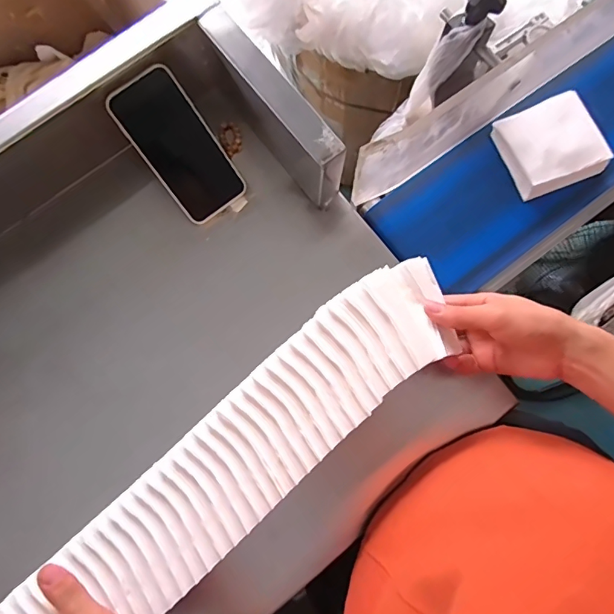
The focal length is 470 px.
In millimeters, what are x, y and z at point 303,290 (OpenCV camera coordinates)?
(-4, -19, 539)

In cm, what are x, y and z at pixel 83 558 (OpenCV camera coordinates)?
(-18.3, 20.6, 38.0)

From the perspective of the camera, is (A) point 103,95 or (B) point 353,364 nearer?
(B) point 353,364

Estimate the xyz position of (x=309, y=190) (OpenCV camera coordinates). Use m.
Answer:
(0.002, -0.133, 0.535)

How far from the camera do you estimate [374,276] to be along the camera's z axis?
42.6cm

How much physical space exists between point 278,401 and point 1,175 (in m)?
0.374

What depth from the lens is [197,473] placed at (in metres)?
0.392

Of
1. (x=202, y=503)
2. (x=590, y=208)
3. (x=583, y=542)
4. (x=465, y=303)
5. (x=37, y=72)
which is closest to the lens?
(x=583, y=542)

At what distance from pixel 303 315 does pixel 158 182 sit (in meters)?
0.217

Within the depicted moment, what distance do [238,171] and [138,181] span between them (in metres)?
0.109

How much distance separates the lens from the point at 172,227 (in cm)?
52.8

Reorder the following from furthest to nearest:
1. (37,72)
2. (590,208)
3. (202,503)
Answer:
(37,72)
(590,208)
(202,503)

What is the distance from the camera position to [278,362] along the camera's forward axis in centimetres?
41.0

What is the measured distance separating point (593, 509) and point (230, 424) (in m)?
0.266

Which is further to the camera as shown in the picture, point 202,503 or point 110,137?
point 110,137

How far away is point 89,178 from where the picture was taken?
0.503m

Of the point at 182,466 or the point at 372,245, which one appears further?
the point at 372,245

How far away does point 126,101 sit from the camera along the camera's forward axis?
0.473m

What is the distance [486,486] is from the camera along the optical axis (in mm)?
338

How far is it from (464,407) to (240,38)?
49.0 cm

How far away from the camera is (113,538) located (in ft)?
1.257

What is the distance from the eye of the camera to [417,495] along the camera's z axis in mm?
408

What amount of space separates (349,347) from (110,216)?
311mm
